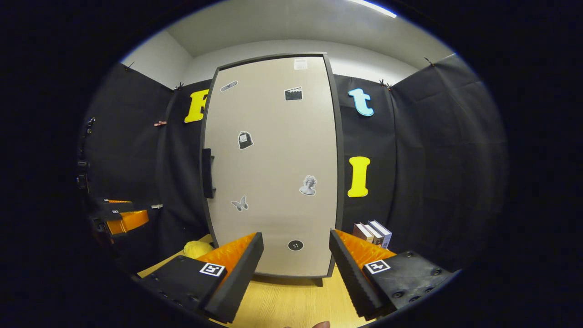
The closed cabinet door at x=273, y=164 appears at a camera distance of 0.285 m.
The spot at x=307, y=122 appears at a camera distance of 0.280 m.
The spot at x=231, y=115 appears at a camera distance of 0.293 m.
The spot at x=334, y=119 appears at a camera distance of 0.276 m.
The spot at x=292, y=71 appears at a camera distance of 0.281 m.
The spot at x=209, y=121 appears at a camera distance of 0.298 m.
